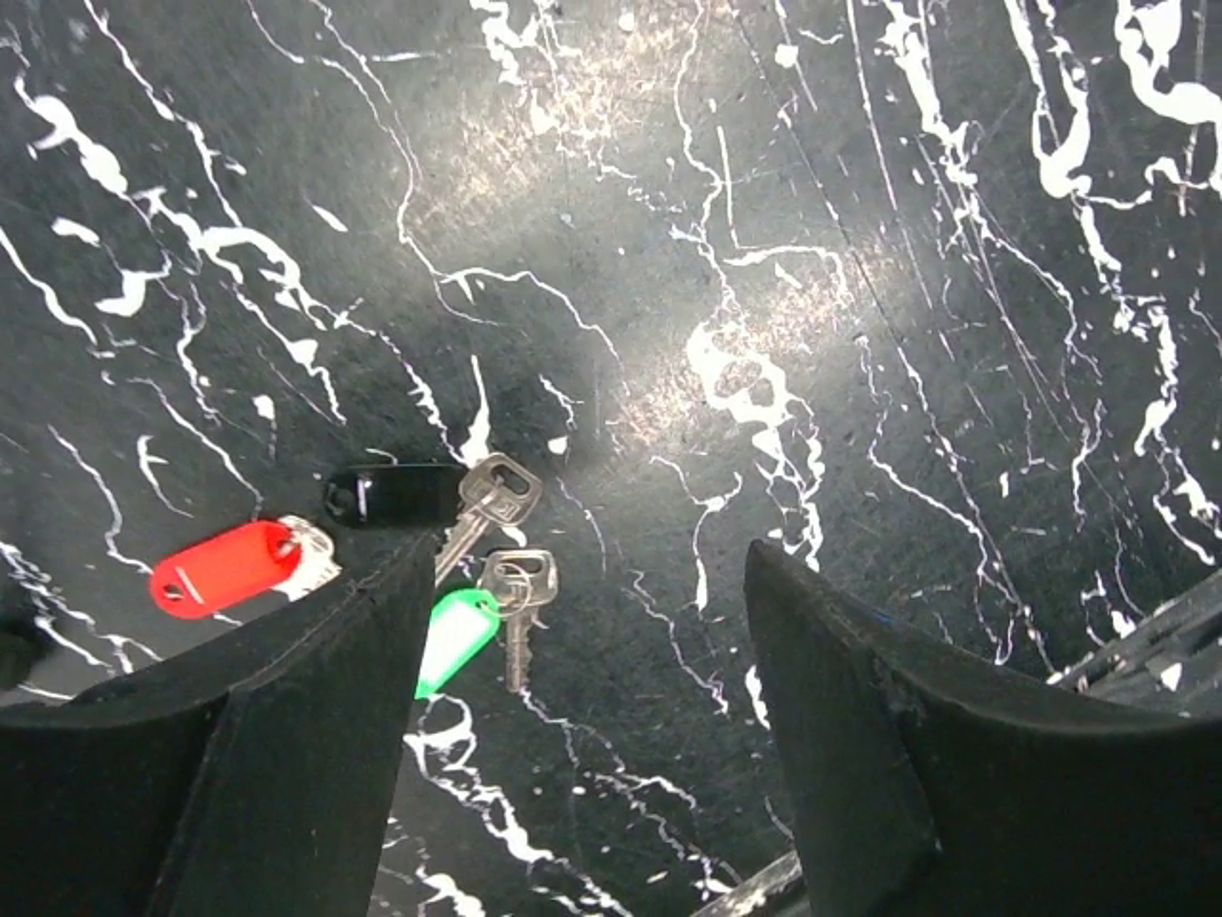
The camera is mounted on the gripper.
(1) After mirroring the image top-to-bottom, is the red key at 249,558 on the right or left side?
Solution: Left.
(2) If the picture were mirrored horizontally, on which side of the red key at 249,558 would the green-tagged key at 464,621 show up, right or left?
Solution: Left.
